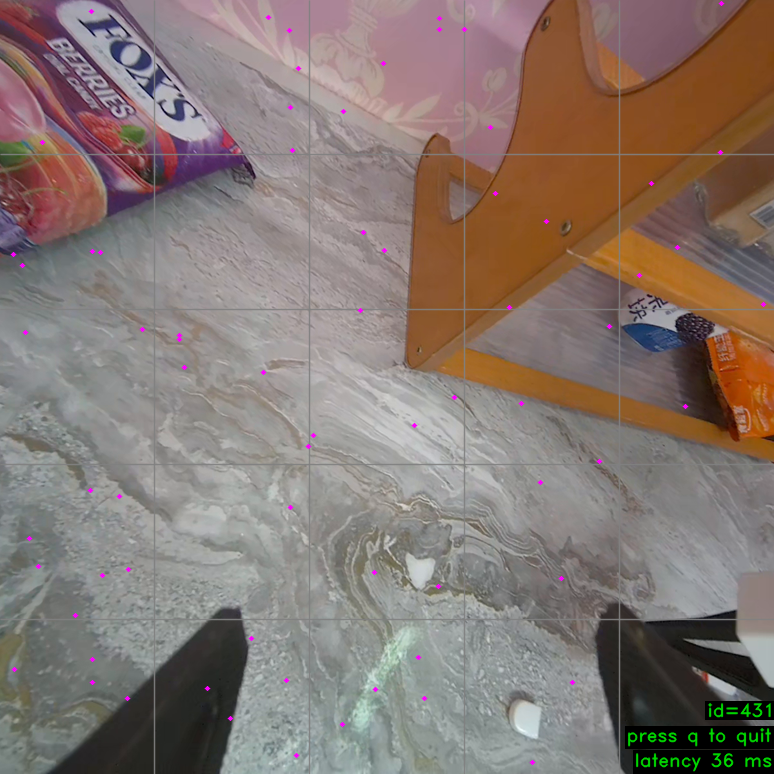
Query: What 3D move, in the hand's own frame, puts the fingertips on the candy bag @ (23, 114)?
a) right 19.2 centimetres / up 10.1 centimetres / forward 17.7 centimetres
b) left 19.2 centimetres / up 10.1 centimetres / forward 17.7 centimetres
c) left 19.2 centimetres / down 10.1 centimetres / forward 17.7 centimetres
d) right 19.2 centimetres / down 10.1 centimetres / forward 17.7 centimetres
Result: b
